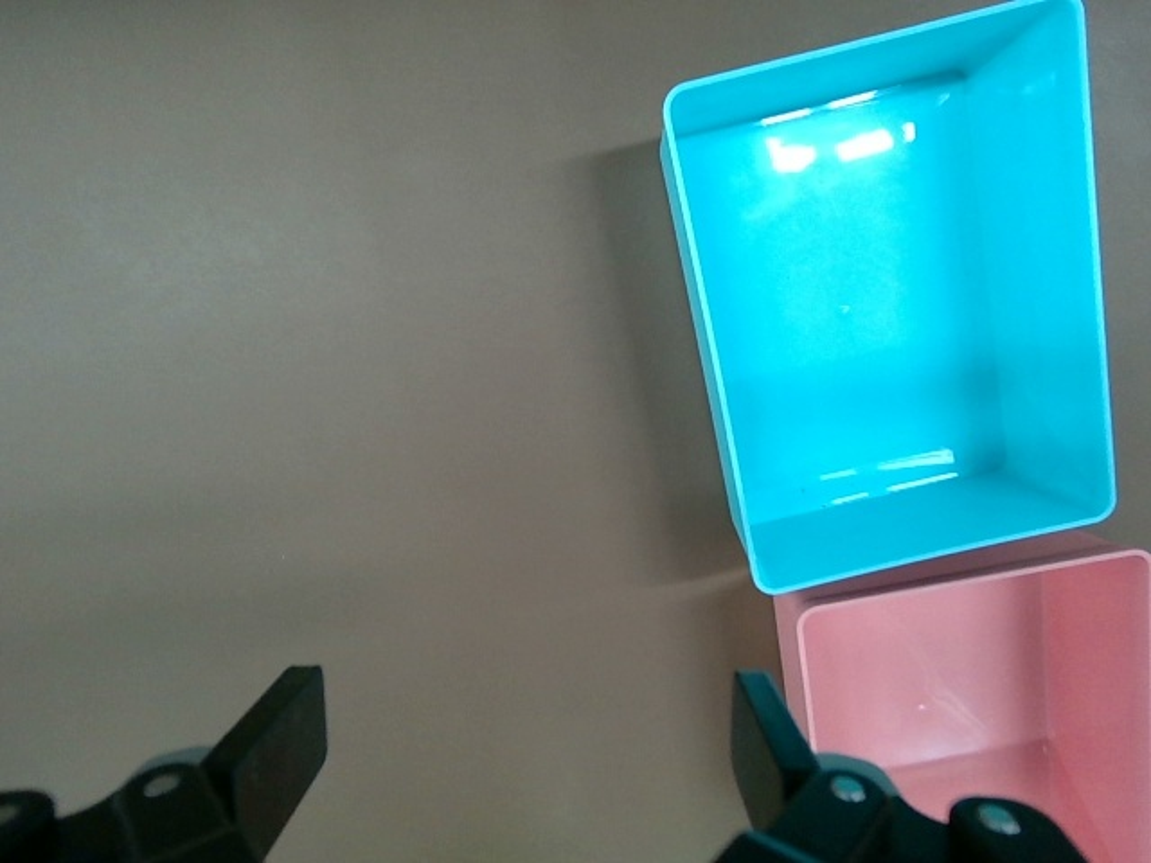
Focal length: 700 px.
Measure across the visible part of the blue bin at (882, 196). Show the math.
Real size ≈ 31.7 cm
Edge pixels: (863, 41), (963, 549)
Apparent size = √((963 - 863)² + (549 - 41)²) = 518 px
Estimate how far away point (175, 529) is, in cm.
53.9
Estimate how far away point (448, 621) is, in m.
0.559
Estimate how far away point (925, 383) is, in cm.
52.9
